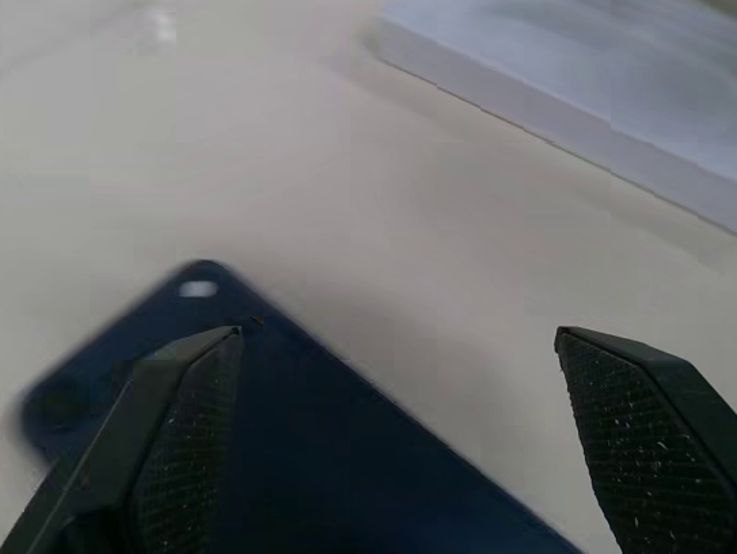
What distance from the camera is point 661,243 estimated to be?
7.59 inches

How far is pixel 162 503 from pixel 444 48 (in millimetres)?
212

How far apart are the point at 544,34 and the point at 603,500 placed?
21.3cm

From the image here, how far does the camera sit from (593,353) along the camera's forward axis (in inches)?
3.55

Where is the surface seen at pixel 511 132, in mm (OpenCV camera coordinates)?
(57, -58, 217)

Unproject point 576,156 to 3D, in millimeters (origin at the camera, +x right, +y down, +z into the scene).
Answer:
(81, -47, 213)

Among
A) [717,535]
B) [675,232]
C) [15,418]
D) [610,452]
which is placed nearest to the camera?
[717,535]

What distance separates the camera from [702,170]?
7.98 inches

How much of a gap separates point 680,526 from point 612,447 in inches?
0.69

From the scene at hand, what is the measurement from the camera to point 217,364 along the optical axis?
0.088m

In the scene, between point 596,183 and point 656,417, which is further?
point 596,183

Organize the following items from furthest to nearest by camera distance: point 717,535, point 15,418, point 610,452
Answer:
point 15,418, point 610,452, point 717,535

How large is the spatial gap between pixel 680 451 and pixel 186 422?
63 mm

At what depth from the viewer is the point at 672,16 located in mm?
261

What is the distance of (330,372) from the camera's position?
0.137 metres

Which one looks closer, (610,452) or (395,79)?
(610,452)

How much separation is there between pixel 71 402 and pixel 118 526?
85mm

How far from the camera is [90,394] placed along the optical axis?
0.127 m

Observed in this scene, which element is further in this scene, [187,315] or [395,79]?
[395,79]

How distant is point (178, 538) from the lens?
6.5 centimetres

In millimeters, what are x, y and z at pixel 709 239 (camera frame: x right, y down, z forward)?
(123, -13, 196)

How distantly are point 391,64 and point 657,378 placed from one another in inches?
7.63

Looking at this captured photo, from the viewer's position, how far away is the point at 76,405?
0.413 ft
